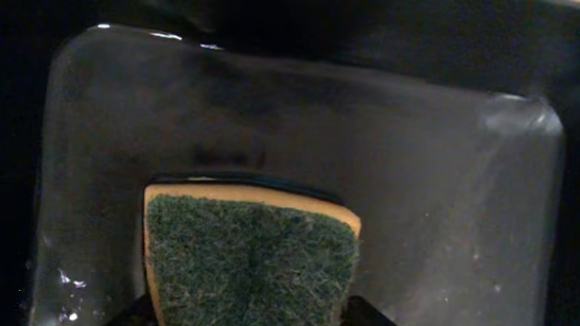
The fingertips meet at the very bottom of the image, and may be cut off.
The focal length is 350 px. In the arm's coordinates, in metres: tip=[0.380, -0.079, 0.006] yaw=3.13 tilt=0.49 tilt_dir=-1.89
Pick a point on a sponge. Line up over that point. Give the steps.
Sponge: at (251, 245)
Going straight down, the gripper lands at: (248, 313)
Offset right in the picture ≈ -0.001 m
Offset up in the picture ≈ 0.021 m
Picture right, in the arm's axes = (cos(yaw), sin(yaw)) = (cos(3.13), sin(3.13)) = (-1.000, 0.012)
Picture up, in the arm's axes = (-sin(yaw), cos(yaw)) = (-0.012, -1.000)
Move = offset right × picture right + offset up × picture up = -0.001 × (-1.000, 0.012) + 0.021 × (-0.012, -1.000) = (0.001, -0.021) m
New position = tip + move = (0.380, -0.079) + (0.001, -0.021) = (0.381, -0.100) m
Length of the move = √(0.001² + (-0.021)²) = 0.021 m
Already lined up (within 0.02 m)? 0.021 ≥ 0.02, so no
